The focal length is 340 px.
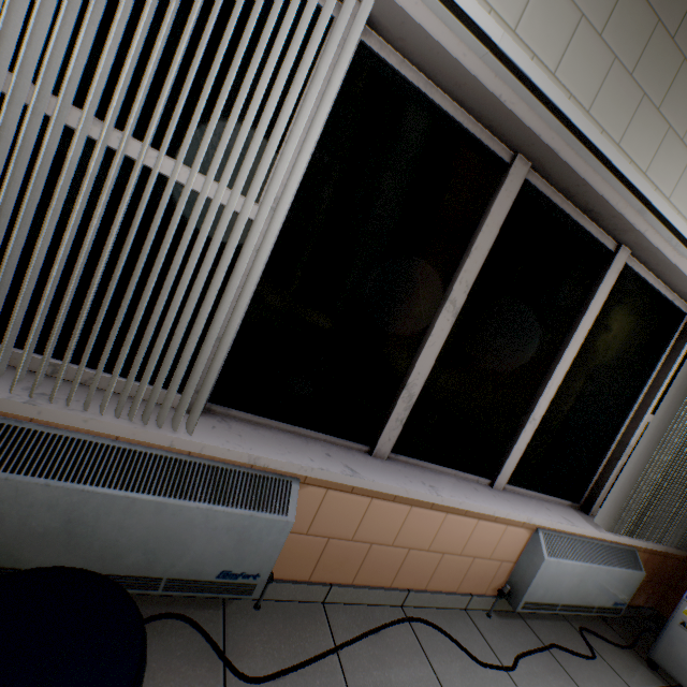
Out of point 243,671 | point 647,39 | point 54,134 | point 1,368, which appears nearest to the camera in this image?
point 54,134

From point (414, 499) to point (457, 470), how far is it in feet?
1.42

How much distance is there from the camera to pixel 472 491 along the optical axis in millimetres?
1944

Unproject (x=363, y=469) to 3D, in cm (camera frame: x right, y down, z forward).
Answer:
(9, 58, 159)

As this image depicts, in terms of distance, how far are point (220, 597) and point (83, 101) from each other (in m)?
1.83

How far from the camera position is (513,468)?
2166 mm

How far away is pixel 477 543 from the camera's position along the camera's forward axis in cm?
203

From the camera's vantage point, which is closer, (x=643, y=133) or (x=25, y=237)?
(x=25, y=237)

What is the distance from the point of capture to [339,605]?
1.74m

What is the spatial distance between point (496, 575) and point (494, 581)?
41mm

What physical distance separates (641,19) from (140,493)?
9.07 ft

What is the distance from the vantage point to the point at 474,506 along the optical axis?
70.1 inches

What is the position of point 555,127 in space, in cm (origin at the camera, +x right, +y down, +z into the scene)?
(88, -90, 143)

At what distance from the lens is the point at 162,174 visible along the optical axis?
1.16 m

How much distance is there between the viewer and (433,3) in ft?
3.76

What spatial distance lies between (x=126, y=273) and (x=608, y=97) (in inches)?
84.5

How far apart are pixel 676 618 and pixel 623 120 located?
3.07m

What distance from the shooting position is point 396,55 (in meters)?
1.35

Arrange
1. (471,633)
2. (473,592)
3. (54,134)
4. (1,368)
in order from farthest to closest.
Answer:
(473,592), (471,633), (1,368), (54,134)

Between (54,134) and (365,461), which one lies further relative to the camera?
(365,461)

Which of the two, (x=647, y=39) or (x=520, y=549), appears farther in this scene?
(x=520, y=549)

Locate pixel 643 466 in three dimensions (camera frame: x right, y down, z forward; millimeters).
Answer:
(1878, 769, 2150)

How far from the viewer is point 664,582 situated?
3010 mm
